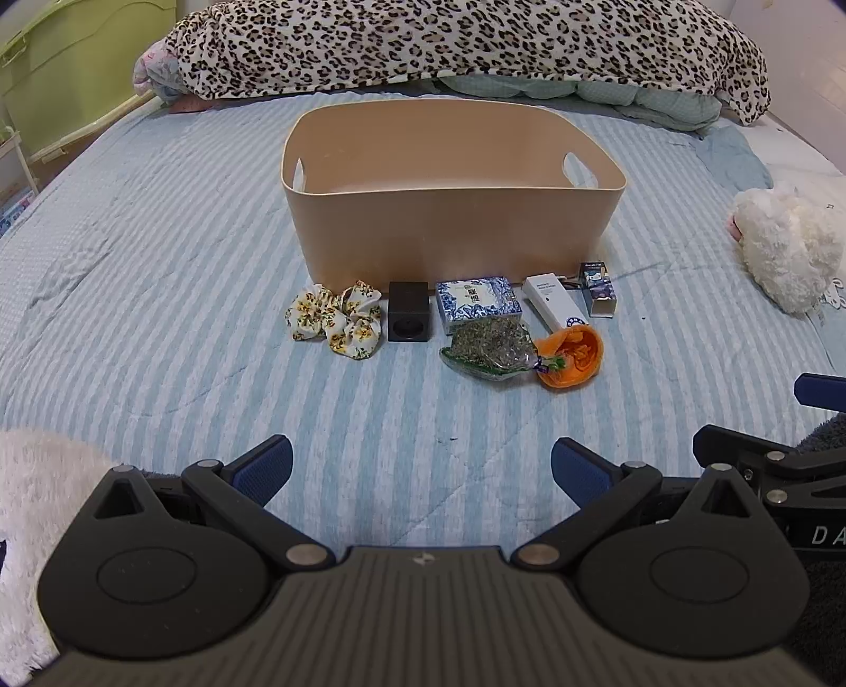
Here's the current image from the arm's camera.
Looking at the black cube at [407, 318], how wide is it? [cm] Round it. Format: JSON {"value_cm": 3}
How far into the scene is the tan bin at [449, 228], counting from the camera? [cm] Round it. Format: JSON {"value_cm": 29}
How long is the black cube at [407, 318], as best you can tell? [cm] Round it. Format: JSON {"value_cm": 5}
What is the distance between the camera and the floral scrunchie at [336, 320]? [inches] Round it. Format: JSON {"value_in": 12}
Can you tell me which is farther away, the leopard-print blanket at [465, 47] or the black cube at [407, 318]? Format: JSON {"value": "leopard-print blanket"}
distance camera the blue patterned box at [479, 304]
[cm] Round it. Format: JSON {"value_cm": 31}
